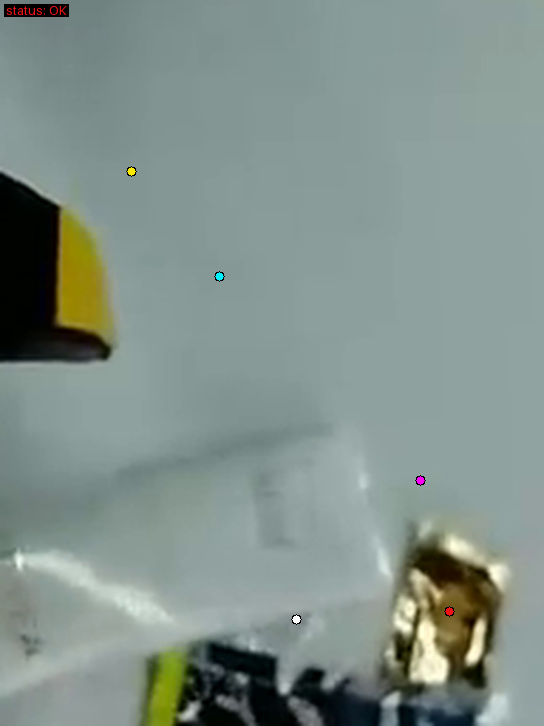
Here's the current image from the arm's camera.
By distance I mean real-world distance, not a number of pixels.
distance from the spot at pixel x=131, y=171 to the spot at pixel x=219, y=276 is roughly 5.0 centimeters
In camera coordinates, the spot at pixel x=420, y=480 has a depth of 22.9 centimeters.
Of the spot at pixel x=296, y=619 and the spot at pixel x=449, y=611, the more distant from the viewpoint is the spot at pixel x=449, y=611.
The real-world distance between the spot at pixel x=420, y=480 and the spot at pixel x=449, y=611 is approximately 5.5 centimeters.
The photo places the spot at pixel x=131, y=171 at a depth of 20.1 centimeters.
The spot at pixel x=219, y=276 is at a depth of 20.7 centimeters.
